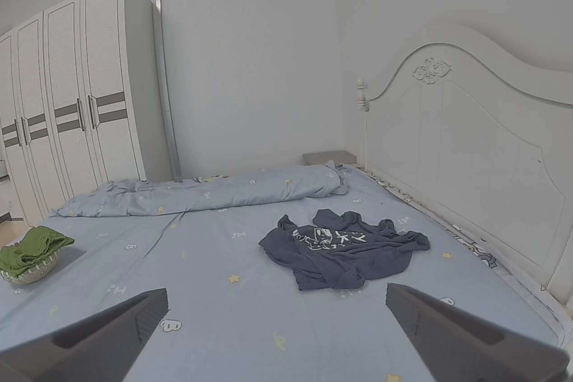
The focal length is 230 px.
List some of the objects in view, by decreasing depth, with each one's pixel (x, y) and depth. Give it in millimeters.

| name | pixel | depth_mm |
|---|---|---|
| gray nightstand | [339, 157] | 1807 |
| dark blue t-shirt | [343, 251] | 636 |

